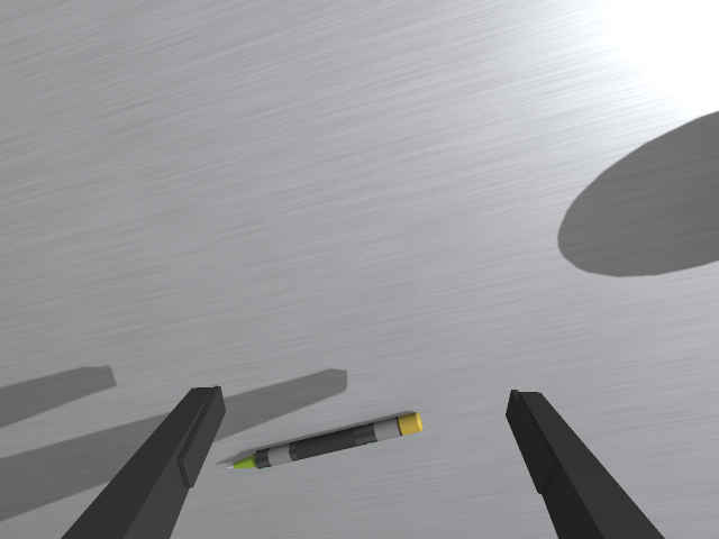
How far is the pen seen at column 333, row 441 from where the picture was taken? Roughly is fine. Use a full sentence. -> The camera sees the pen seen at column 333, row 441 at a depth of 19 cm.
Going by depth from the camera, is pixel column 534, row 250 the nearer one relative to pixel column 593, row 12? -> no
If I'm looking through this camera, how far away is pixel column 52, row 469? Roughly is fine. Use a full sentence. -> The camera is separated from pixel column 52, row 469 by 22 cm.
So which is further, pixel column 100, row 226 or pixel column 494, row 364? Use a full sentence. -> Comparing how far pixel column 100, row 226 and pixel column 494, row 364 are from the camera, the farther is pixel column 494, row 364.
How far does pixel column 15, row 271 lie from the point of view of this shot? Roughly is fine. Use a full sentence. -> From the look of it, pixel column 15, row 271 is 16 cm from the camera.
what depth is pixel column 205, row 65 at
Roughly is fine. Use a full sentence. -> From the look of it, pixel column 205, row 65 is 12 cm from the camera.
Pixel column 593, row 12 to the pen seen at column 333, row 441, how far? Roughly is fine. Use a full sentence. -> The pen seen at column 333, row 441 lies at a distance from pixel column 593, row 12 of about 20 cm.
